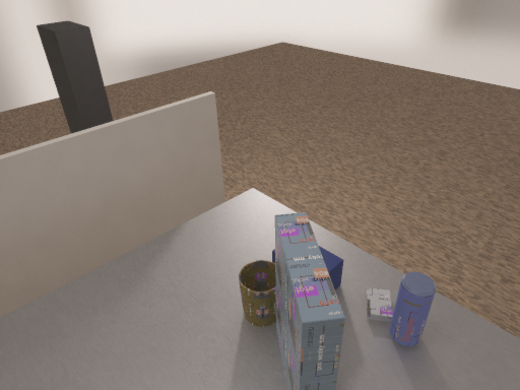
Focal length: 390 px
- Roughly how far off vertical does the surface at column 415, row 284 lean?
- 89°
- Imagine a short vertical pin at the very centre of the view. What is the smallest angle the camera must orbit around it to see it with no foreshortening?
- 33°
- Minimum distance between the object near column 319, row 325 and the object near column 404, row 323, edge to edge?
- 6.0 inches
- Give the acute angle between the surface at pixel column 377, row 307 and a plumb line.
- 90°
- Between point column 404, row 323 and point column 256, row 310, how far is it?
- 9.9 inches
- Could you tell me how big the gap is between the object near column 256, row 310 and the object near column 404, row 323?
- 7.7 inches
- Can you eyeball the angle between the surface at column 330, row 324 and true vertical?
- 2°
